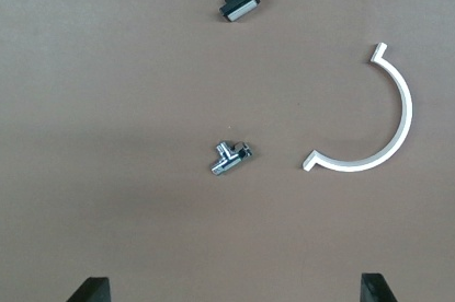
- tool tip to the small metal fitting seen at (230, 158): 411 mm
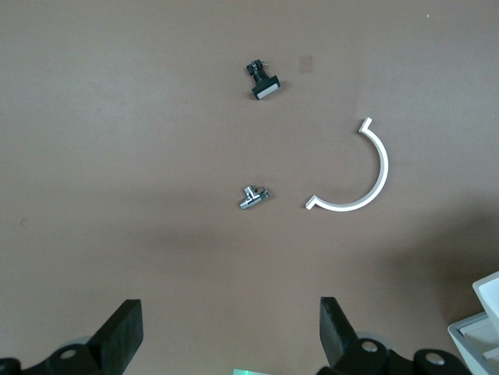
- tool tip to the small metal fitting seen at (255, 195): 413 mm
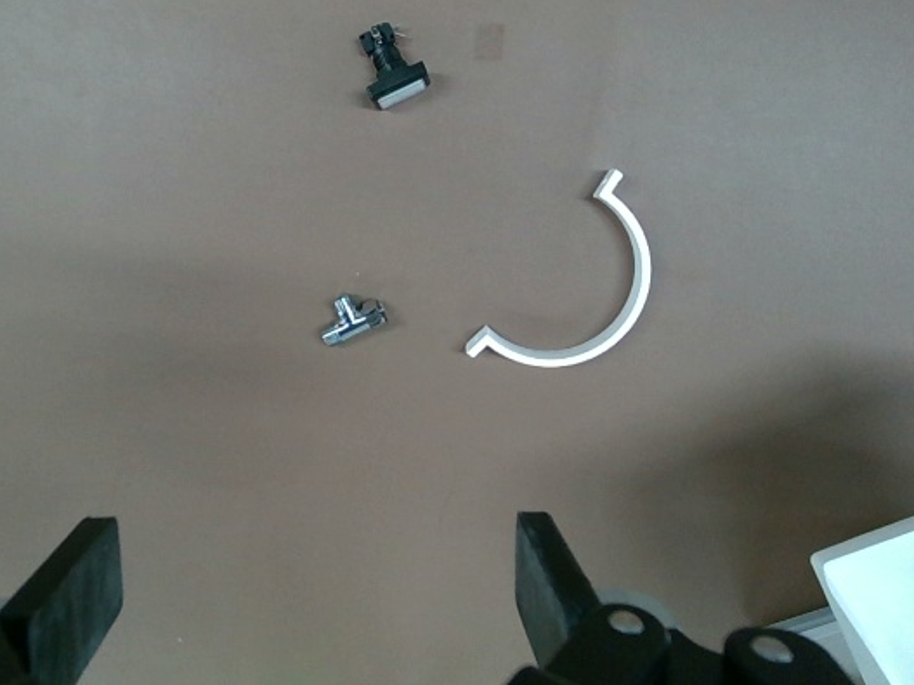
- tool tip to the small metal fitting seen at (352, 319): 417 mm
